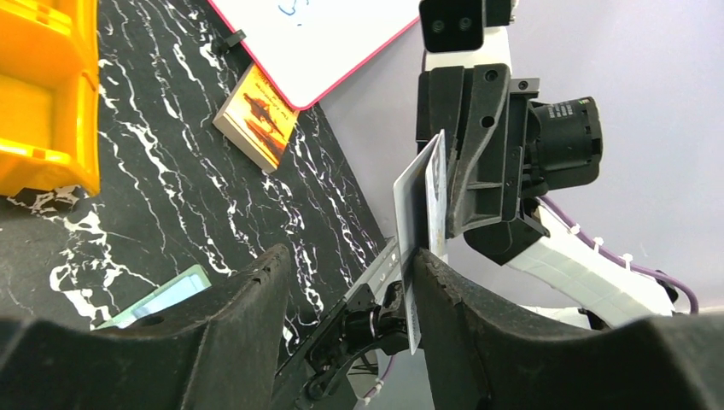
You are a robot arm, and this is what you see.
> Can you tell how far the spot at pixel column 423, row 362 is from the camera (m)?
Maybe 0.743 meters.
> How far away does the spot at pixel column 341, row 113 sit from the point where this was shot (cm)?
Depth: 75.2 centimeters.
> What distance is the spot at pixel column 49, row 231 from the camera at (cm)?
The depth is 30.2 centimeters.
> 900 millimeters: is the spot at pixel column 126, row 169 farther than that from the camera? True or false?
False
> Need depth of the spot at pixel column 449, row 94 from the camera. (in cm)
Somewhere near 23.8 centimeters.
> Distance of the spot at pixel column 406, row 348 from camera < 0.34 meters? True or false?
False
